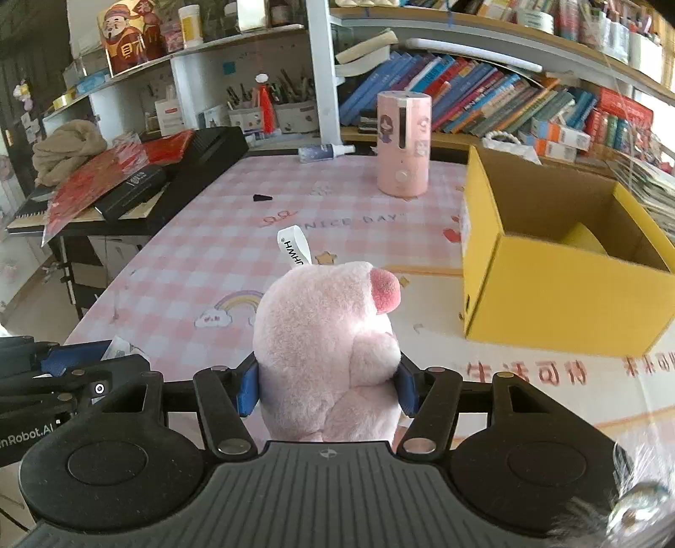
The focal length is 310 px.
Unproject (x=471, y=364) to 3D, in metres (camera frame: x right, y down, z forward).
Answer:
(0.127, 0.074, 0.251)

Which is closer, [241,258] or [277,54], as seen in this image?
[241,258]

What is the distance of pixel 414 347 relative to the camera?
0.272m

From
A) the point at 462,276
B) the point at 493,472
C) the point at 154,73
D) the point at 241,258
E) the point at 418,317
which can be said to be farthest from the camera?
the point at 154,73

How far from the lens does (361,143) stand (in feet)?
2.123

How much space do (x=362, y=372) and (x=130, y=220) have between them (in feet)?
1.913

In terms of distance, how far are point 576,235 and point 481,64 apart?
0.488m

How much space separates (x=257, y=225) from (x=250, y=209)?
5.7 centimetres

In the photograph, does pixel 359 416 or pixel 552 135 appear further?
pixel 552 135

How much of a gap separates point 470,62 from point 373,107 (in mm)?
255

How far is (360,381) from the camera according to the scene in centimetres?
10.4

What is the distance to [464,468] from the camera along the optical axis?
0.160ft

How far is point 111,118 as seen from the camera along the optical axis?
804 mm

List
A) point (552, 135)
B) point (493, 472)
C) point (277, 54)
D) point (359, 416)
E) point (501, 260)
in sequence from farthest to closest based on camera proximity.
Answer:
point (277, 54) → point (552, 135) → point (501, 260) → point (359, 416) → point (493, 472)

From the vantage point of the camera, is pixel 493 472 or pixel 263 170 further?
pixel 263 170

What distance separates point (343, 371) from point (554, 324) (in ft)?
0.757

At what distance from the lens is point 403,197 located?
0.478 m

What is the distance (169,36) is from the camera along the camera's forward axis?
1.885 ft

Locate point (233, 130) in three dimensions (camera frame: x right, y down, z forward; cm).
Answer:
(-22.5, -36.4, 67.8)

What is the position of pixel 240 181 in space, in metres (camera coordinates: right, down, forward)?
(-0.170, -0.197, 0.586)

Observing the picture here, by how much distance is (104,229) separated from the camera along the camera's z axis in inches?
21.19

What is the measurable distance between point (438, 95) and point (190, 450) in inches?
29.02

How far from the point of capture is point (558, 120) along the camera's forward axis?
1.691 ft
